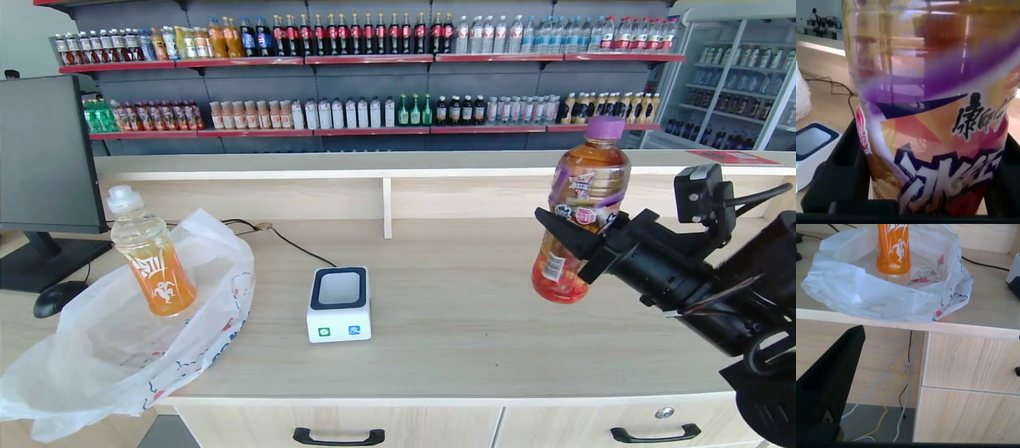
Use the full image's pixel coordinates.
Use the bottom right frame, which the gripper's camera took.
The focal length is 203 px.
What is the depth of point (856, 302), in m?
0.218
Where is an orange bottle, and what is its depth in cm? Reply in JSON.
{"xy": [894, 249], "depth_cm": 36.7}
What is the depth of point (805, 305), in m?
0.311
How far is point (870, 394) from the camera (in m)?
1.109
